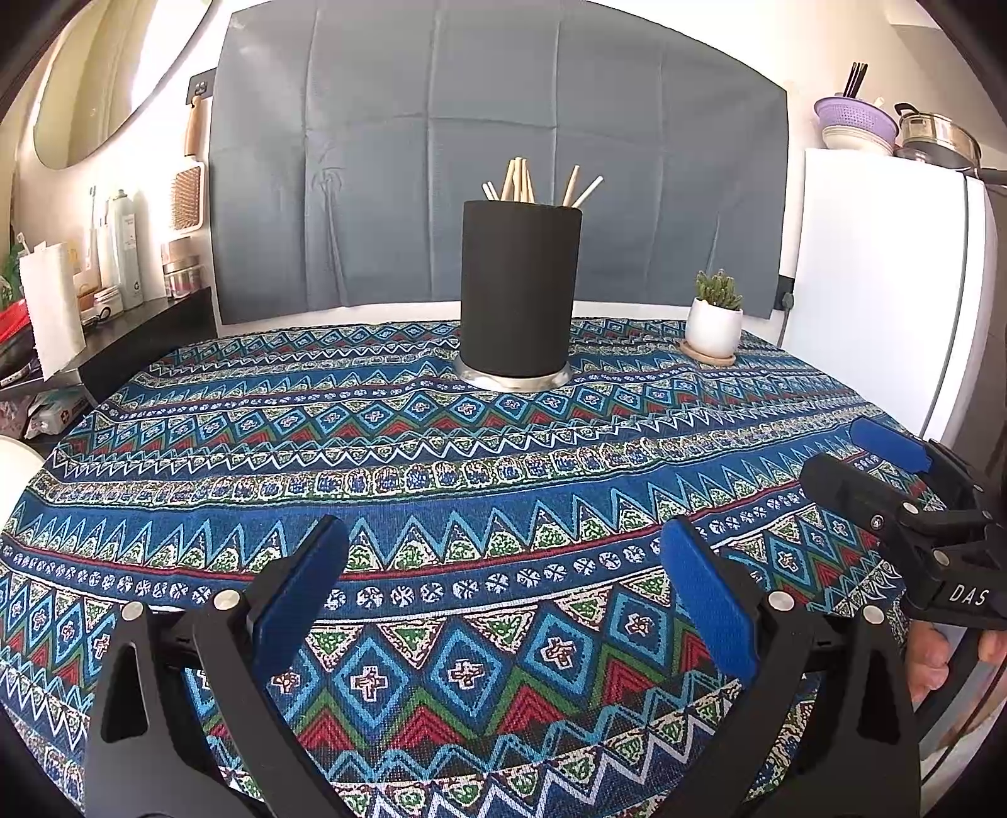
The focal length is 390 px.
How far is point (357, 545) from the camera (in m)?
0.18
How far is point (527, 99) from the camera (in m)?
0.48
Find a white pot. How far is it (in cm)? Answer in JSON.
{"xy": [711, 328], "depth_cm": 44.0}
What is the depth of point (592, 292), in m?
0.67
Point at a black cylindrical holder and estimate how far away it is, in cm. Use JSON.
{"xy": [519, 251], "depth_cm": 29.4}
